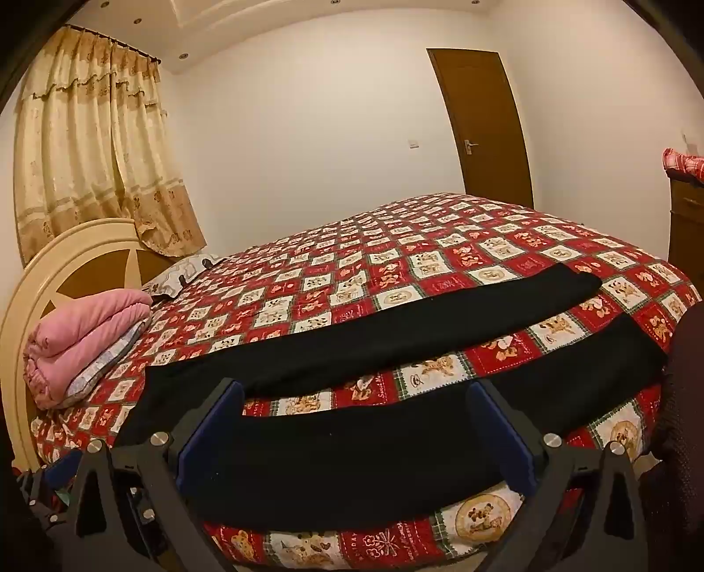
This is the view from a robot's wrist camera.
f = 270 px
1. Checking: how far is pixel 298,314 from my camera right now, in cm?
about 55.6 cm
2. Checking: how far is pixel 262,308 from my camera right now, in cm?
about 63.8 cm
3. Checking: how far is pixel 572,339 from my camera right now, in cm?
about 27.2 cm
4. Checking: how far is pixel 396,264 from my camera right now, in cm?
about 64.1 cm
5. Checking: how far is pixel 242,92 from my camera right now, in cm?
about 177.7 cm
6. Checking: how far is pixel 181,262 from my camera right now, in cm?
about 122.2 cm
